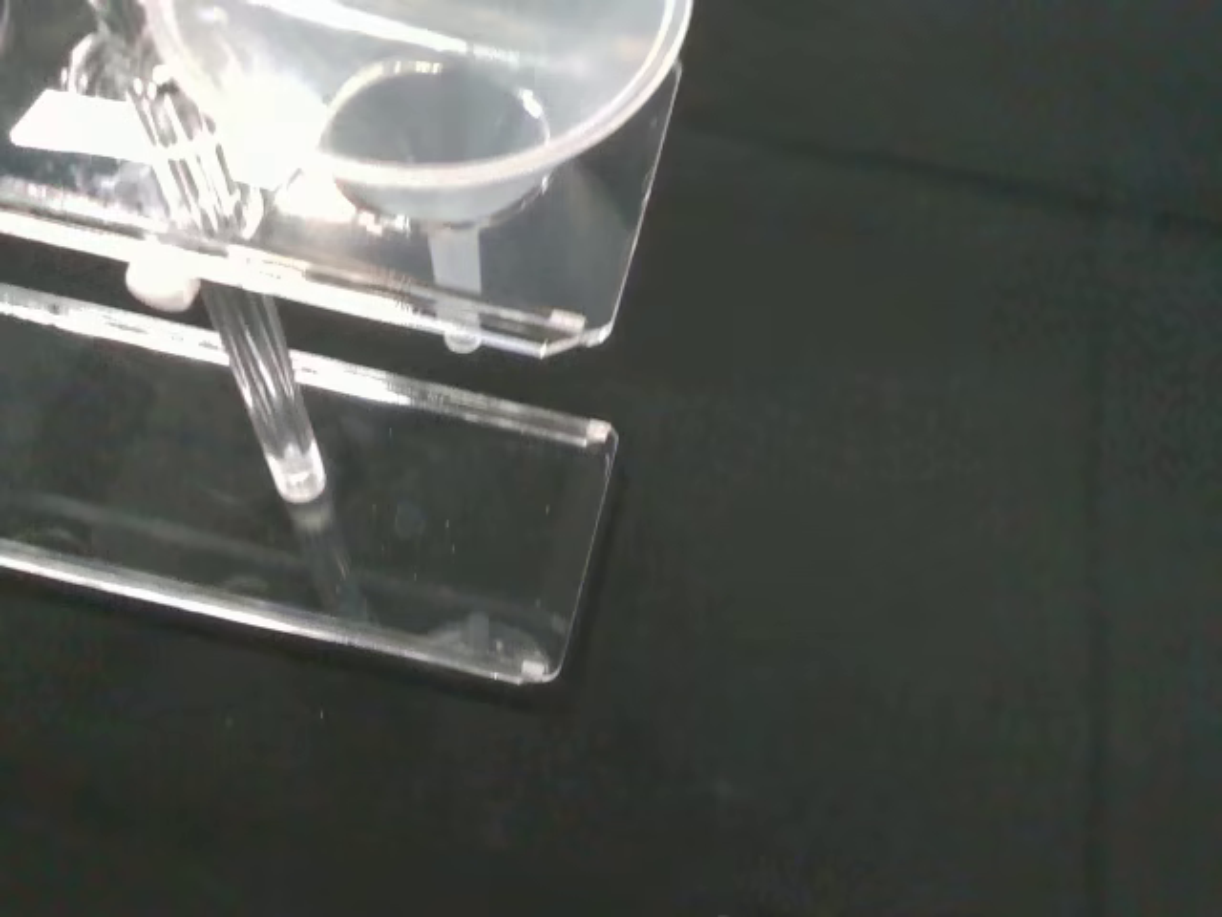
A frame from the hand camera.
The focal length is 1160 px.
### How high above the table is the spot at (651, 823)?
It's 0.0 centimeters up.

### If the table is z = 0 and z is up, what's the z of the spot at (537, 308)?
It's 18.4 centimeters up.

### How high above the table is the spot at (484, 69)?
It's 19.8 centimeters up.

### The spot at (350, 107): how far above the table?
It's 20.0 centimeters up.

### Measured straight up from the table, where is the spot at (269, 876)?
Its height is 0.0 centimeters.

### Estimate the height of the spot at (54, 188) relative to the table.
It's 18.2 centimeters up.

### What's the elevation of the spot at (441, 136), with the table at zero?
Its height is 19.8 centimeters.

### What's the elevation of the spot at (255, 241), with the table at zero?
Its height is 18.1 centimeters.

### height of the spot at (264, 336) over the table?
Its height is 9.6 centimeters.

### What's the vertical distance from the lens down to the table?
The camera is at 36.0 centimeters.

